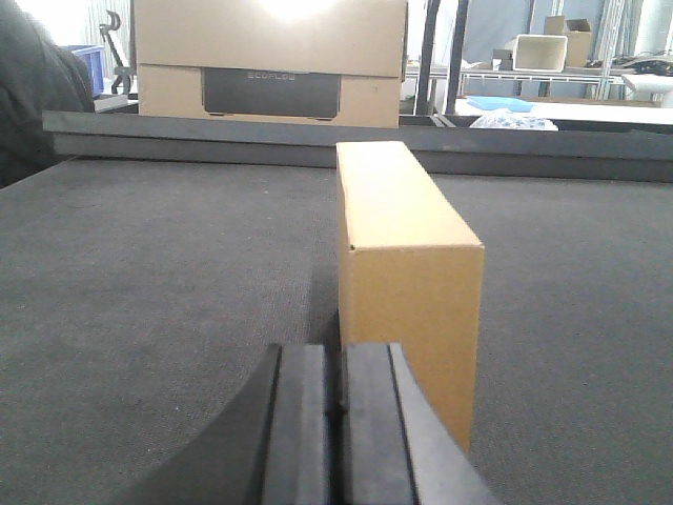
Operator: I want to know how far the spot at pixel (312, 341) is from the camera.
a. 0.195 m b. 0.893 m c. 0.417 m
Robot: c. 0.417 m
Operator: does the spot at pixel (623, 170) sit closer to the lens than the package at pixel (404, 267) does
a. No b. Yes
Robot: a. No
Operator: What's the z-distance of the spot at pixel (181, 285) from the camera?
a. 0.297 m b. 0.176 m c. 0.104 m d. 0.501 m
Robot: d. 0.501 m
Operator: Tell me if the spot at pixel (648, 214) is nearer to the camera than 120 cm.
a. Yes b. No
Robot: a. Yes
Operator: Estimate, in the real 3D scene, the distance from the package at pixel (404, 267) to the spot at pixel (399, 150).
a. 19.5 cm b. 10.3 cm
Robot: a. 19.5 cm
